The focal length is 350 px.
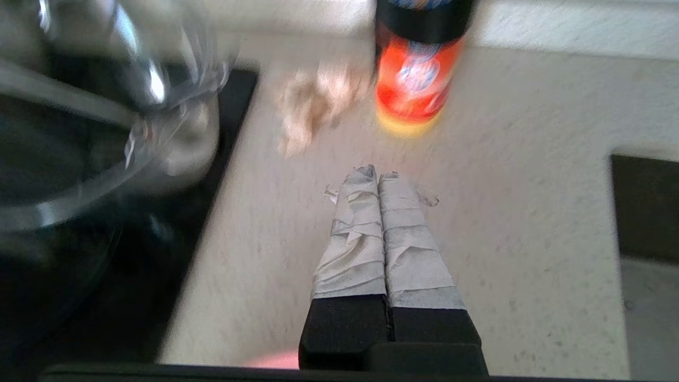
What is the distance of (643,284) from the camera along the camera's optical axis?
224mm

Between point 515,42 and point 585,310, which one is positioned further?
point 515,42

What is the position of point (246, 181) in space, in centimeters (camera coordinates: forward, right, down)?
(27.3, -7.5, -1.1)

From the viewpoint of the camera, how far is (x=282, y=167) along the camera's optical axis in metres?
0.276

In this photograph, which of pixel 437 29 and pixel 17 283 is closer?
pixel 437 29

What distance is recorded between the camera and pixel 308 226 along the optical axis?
0.256m

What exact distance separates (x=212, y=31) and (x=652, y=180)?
1.324 ft

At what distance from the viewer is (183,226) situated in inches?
10.28

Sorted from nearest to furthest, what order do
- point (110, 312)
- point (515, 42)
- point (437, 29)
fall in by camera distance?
point (437, 29) → point (110, 312) → point (515, 42)

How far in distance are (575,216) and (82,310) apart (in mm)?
358

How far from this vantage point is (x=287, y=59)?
31.9cm

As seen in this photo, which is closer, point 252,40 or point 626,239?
point 626,239

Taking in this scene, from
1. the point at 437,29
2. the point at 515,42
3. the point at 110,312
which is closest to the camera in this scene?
the point at 437,29

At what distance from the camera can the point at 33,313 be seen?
24.7 centimetres

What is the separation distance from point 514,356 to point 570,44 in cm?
26.9

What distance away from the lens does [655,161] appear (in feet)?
0.855

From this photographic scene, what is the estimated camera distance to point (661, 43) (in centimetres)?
29.2

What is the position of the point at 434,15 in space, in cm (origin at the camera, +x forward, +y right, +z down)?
(18.8, 5.1, -9.9)

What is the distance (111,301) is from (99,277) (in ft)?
0.073

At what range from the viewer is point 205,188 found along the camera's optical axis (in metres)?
0.271

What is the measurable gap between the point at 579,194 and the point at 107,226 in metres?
0.356

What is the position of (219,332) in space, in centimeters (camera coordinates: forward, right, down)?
(23.2, -8.2, 9.2)

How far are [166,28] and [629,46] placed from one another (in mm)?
430
